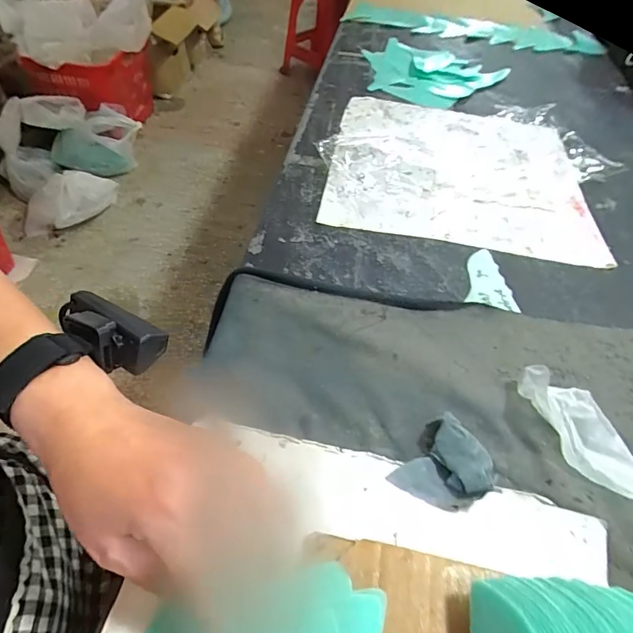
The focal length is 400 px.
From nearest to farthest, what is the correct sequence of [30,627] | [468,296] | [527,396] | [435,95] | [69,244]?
[30,627]
[527,396]
[468,296]
[435,95]
[69,244]

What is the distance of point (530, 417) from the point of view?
0.33m

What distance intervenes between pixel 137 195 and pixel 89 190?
207mm

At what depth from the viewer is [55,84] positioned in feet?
4.99

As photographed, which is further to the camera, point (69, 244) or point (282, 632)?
point (69, 244)

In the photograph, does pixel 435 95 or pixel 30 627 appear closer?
pixel 30 627

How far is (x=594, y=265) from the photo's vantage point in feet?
1.46

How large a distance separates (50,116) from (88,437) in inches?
65.49

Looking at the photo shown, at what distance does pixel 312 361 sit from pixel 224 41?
268.9 cm

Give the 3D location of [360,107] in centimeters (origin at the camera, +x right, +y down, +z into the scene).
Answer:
(6.6, -31.8, 61.6)

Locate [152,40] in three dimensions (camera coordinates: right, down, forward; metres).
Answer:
(-0.725, -1.218, 1.784)

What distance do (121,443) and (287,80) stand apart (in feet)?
7.87

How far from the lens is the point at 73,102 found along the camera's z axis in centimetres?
144.5

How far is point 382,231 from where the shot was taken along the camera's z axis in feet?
1.50

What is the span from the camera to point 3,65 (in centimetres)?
152.3

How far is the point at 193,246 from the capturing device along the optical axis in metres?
1.40

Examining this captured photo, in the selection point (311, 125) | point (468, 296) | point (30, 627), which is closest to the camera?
point (30, 627)

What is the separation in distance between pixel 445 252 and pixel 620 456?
23.8 centimetres

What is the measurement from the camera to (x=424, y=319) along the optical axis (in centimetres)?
38.2

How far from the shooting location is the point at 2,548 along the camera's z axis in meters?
0.27

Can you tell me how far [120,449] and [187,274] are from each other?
1.17m

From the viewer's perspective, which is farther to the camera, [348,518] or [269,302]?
[269,302]

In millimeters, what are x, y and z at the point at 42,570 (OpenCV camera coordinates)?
(-190, 176, 281)
